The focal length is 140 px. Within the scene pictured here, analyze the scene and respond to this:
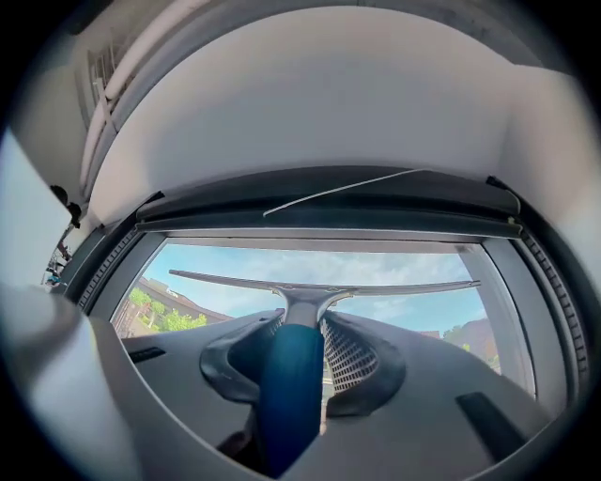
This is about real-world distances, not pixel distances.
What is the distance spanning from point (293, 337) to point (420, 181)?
0.651 ft

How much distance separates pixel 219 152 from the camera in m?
0.199

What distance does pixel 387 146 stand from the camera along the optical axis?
0.156 meters

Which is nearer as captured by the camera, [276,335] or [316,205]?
[276,335]

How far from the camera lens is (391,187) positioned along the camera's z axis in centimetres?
13.4

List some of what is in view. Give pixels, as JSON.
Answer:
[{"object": "blade", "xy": [319, 287]}]

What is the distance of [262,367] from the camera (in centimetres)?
7.2

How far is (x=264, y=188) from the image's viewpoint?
0.538 ft

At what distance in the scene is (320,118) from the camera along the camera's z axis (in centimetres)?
15.0

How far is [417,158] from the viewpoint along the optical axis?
15.5 cm

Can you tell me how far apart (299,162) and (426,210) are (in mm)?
177

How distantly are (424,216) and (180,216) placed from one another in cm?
33.2

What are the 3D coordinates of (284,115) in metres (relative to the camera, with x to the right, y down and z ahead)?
(-0.027, -0.167, 0.152)

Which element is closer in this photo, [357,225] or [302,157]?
[357,225]

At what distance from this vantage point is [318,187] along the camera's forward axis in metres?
0.150

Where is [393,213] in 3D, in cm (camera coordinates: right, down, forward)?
(8.9, -2.7, 12.8)

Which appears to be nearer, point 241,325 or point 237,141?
point 241,325

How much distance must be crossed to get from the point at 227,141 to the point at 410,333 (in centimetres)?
30.6
